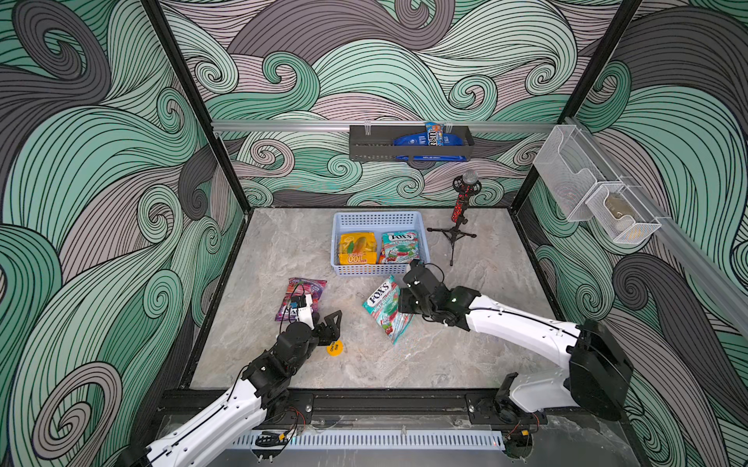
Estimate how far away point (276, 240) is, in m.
1.12
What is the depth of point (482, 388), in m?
0.79
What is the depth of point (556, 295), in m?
1.01
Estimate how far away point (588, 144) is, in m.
0.81
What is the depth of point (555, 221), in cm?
102.3
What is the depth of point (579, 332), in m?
0.45
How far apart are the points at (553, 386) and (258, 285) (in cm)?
87.3
